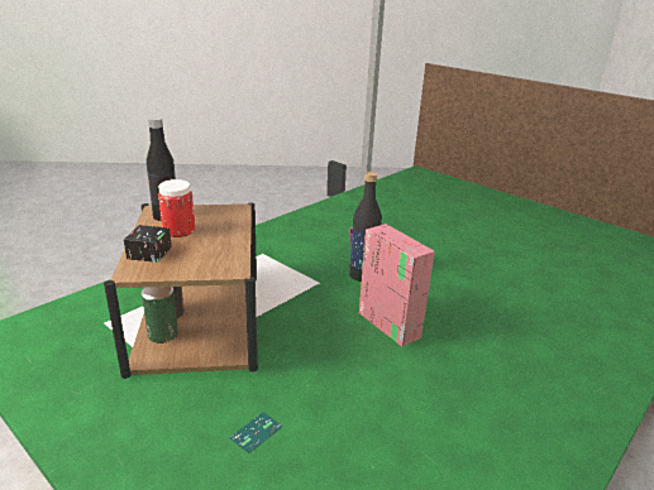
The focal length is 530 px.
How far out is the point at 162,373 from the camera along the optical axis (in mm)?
1095

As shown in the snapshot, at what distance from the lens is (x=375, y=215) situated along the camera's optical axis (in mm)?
1376

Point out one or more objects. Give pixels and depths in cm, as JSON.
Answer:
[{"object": "bottle", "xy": [363, 221], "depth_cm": 137.7}, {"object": "card", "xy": [256, 432], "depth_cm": 96.5}, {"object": "box", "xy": [395, 283], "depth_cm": 117.3}, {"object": "can", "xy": [160, 313], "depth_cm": 112.4}]

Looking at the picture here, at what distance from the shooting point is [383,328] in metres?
1.25

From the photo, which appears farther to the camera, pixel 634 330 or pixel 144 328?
pixel 634 330

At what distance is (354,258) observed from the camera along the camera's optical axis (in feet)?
4.72

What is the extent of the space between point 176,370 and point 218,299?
0.26 metres

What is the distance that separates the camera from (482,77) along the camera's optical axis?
6.701 ft

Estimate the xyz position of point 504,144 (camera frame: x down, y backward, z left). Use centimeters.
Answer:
(-39.1, -206.6, -68.9)

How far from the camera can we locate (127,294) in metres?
1.35

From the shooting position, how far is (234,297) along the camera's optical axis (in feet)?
4.39

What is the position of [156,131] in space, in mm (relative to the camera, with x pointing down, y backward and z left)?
(-244, -1150, 370)

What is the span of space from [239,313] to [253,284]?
0.28 m

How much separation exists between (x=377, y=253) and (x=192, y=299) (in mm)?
481

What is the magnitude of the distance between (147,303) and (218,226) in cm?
23.4

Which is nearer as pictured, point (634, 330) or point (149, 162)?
point (149, 162)

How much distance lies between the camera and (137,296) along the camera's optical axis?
1351 millimetres
